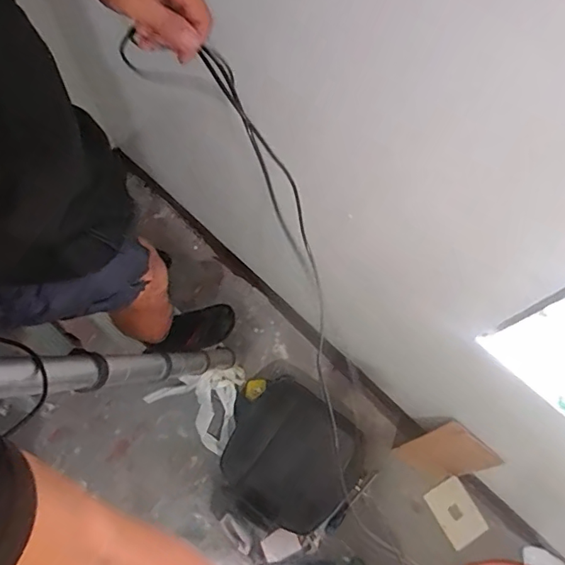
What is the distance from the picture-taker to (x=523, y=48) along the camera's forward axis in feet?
1.57

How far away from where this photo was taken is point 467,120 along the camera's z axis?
594mm

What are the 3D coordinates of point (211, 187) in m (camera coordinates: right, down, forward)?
(-0.250, -0.332, 1.760)

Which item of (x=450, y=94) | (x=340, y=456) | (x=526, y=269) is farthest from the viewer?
(x=340, y=456)

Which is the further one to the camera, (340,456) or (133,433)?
(133,433)

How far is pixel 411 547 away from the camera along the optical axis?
1.73 metres

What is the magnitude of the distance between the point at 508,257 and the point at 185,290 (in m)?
1.44

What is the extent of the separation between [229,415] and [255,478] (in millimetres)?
238

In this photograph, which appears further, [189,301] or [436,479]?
[189,301]

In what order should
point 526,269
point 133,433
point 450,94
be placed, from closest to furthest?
1. point 450,94
2. point 526,269
3. point 133,433

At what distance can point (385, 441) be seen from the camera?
73.10 inches

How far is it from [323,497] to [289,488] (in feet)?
0.38

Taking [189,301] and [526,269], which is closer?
[526,269]

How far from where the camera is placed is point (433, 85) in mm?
595

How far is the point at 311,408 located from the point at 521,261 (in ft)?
3.88

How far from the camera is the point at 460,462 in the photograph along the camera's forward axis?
1.49m

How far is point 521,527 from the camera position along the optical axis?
1.80 metres

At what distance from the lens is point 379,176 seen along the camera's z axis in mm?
791

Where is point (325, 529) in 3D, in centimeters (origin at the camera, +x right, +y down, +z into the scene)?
(15.3, 87.9, 178.6)

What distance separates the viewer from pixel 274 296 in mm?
1981

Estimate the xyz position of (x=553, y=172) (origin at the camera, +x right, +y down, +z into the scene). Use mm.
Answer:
(303, -123, 561)

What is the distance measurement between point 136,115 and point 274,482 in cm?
132.1

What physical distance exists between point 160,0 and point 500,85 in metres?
0.35
